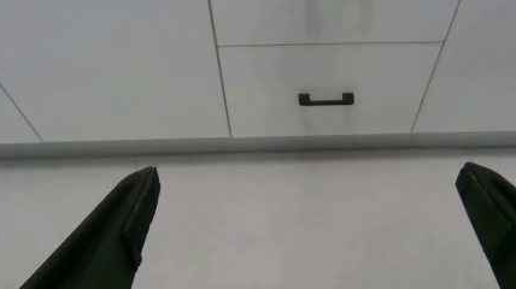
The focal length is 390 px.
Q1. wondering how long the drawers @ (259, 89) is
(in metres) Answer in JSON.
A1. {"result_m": 0.343}

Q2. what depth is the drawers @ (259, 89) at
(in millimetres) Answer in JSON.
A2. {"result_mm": 666}

